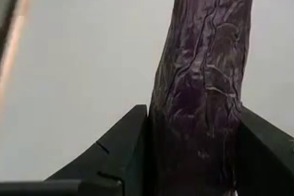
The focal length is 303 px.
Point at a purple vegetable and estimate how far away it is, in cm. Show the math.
Pixel: (204, 52)
Endpoints: (158, 67), (243, 75)
Size in pixels = √((243 − 158)² + (75 − 67)²) = 85 px
Real size ≈ 2.4 cm
Distance from the camera = focal length × real size ÷ size in pixels = 303 × 2.4 ÷ 85 = 8.6 cm
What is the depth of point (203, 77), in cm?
8.1
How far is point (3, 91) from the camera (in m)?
0.347
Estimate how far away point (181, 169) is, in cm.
8.4
